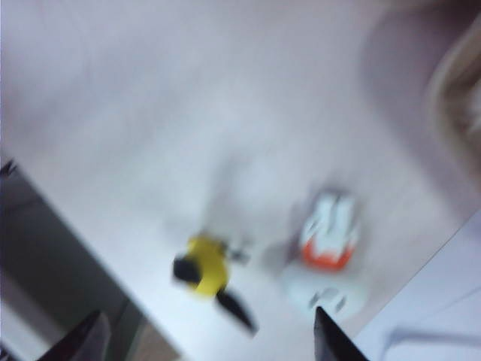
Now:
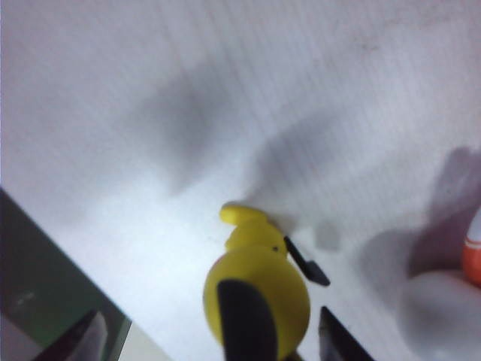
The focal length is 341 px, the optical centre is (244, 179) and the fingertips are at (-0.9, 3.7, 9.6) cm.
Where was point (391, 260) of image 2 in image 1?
[278, 257]
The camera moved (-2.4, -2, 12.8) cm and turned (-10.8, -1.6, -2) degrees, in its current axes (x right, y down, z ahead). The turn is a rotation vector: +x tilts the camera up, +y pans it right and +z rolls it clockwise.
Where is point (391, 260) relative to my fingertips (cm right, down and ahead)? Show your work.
In image 1: (278, 257)
Lens distortion: small
With the camera's turn undone = (278, 257) rotated by (10.8, 1.6, 2) degrees = (285, 193)
Shift in x = 285 - 391 = -106 px
Pixels from centre = 285 - 244 = 41 px
Depth = (focal length * move right - pixels from centre * move ahead) / shift = (341 * (-2.4) - 41 * 12.8) / (-106) = (-818.4 - 524.8) / (-106) = -1343.2 / (-106) = 12.7 cm
Right of the camera = (x - centre x) * depth / focal length = (391 - 244) * 12.7 / 341 = 5.5 cm
Down from the camera = (y - centre y) * depth / focal length = (260 - 179) * 12.7 / 341 = 3.0 cm
From the fingertips = (right, down, depth) - fingertips = (5.5, 3.0, 12.7) - (-0.9, 3.7, 9.6) = (6.4, -0.7, 3.1) cm
Between the fingers? no
